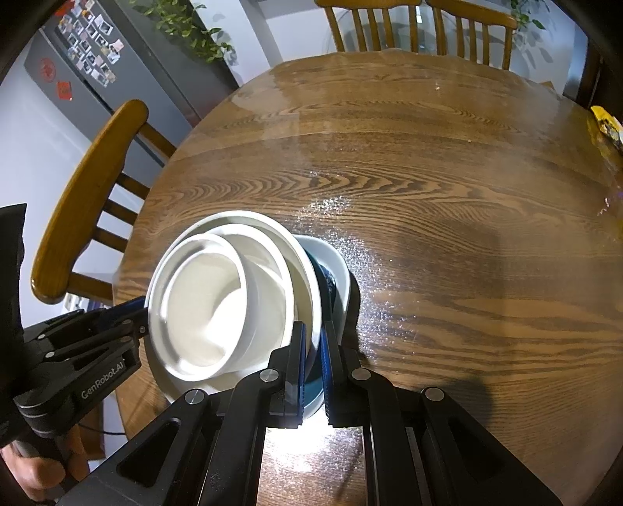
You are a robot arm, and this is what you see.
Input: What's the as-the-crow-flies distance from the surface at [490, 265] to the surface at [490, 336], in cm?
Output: 6.0 cm
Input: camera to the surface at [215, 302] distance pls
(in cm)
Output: 15.5 cm
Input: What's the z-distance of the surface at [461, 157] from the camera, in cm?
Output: 20.5 cm
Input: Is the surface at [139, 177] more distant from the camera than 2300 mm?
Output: No
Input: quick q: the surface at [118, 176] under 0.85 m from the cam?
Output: Yes
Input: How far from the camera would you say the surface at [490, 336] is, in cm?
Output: 14.4 cm
